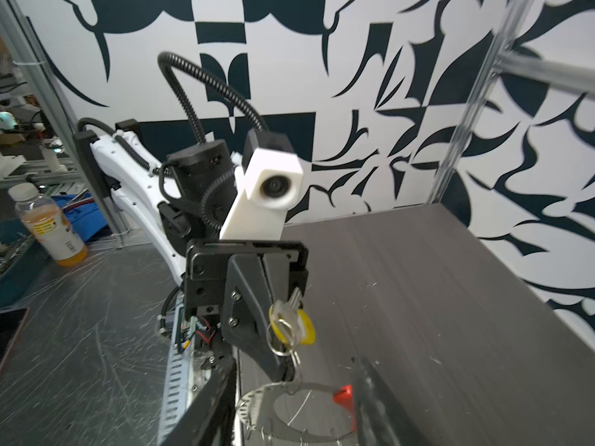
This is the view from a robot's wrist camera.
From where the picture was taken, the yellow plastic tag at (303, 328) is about 16.3 cm away.
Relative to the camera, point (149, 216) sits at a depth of 43.1 cm.
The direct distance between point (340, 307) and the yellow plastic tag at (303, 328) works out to 42.9 cm.
